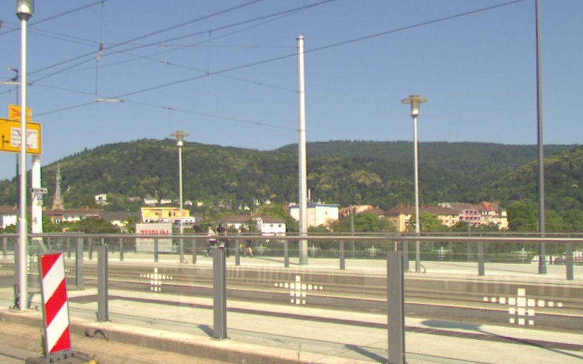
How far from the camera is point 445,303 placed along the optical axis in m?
10.8

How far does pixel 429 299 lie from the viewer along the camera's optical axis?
452 inches

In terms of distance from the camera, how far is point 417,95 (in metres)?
17.2

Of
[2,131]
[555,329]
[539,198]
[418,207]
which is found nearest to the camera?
[555,329]

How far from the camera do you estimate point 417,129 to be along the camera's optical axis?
17079mm

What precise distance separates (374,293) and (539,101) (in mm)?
12407

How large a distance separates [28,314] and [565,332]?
6853 mm

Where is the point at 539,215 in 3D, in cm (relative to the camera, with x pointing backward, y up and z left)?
(-2186, -110, -818)

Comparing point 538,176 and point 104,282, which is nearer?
point 104,282

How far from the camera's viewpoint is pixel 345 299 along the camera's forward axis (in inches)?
449

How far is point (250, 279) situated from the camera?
656 inches

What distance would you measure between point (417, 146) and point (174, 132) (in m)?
9.13

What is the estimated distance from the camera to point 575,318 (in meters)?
9.05

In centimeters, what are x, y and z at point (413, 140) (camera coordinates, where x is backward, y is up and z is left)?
(-1701, 104, -312)

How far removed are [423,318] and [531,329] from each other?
146cm

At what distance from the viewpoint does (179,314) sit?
817 centimetres

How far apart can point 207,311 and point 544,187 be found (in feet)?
54.1

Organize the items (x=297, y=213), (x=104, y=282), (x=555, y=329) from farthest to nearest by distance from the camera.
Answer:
1. (x=297, y=213)
2. (x=555, y=329)
3. (x=104, y=282)

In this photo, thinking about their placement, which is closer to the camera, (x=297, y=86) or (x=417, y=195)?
(x=417, y=195)

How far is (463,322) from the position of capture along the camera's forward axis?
879 cm

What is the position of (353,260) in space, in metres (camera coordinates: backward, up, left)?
(-31.36, -3.71, -3.00)

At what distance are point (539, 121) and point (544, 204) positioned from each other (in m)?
2.69

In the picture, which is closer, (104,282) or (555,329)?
(104,282)
